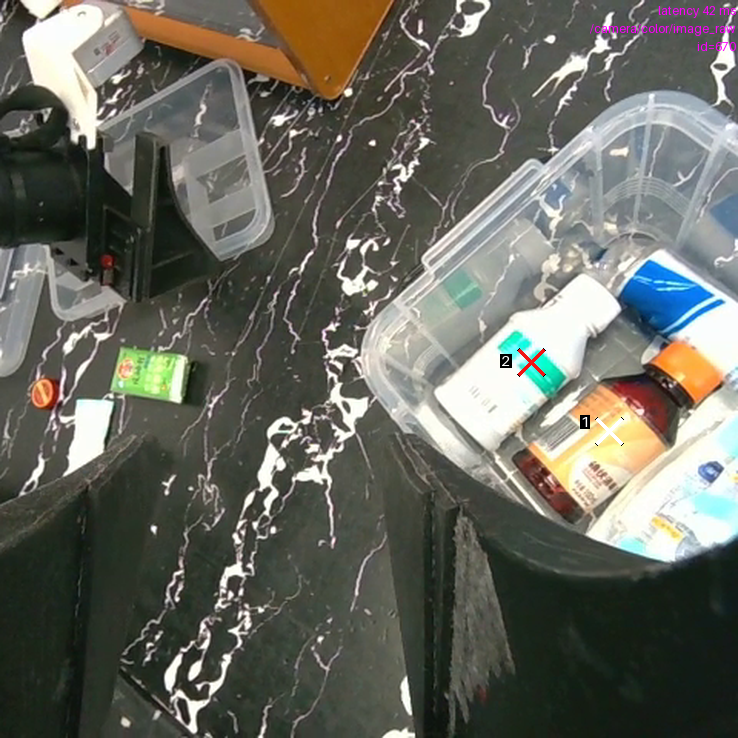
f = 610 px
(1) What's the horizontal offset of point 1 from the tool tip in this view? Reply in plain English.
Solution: 0.154 m right, more or less.
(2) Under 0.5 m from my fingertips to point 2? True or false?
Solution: true
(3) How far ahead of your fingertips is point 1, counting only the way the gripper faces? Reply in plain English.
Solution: 0.075 m from the fingertips.
